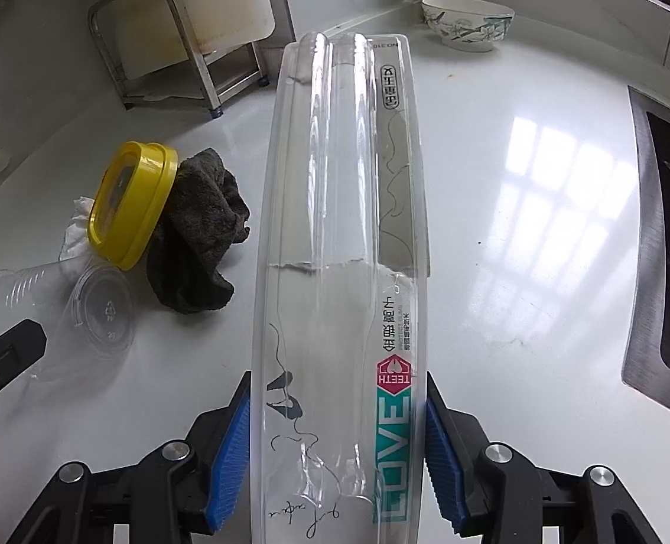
Determine whether point x=384, y=280 is positioned farther from the camera than point x=572, y=129. Answer in JSON.
Answer: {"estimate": false}
What depth does the camera see point x=474, y=70 at? (Unit: m) A rough figure will do. Answer in JSON.
Answer: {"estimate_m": 0.33}
How far off is point x=295, y=351 from whoever took this picture? (Unit: m) A rough figure will do. Answer in JSON.
Answer: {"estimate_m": 0.10}
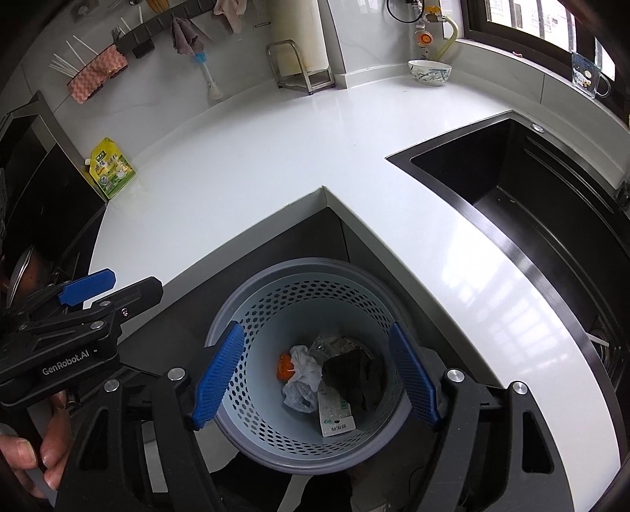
Determine whether point x=328, y=309 is positioned farther from the camera than point x=221, y=369. Answer in JSON.
Answer: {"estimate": true}
What depth does the camera see point x=392, y=304 at? (Unit: m) A rough figure will do. Answer in JSON.
Answer: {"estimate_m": 0.26}
How far off is point x=412, y=86 from whoever took this picture? (Unit: m) A rough figure will do. Answer in JSON.
Answer: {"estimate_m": 0.44}
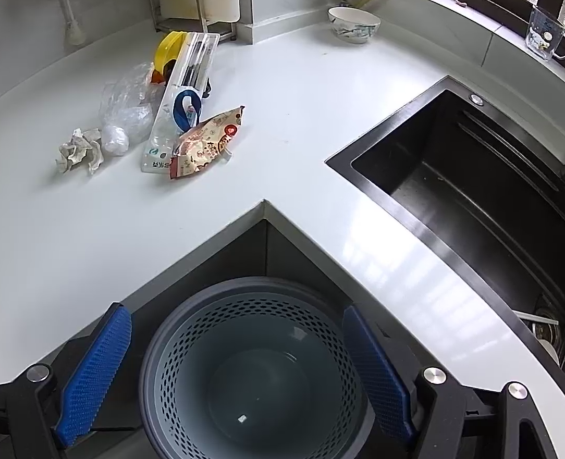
Determine whether point x=261, y=422 is positioned farther from the camera than point x=183, y=42. Answer in JSON.
Answer: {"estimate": true}
What depth does the camera see point x=416, y=173 at? (Unit: m) A rough figure will do. Answer in JSON.
Answer: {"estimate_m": 0.67}
How far off is point x=434, y=286 from whoever took this picture? (Unit: m) A rough figure will do. Answer in JSON.
Answer: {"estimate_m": 0.31}
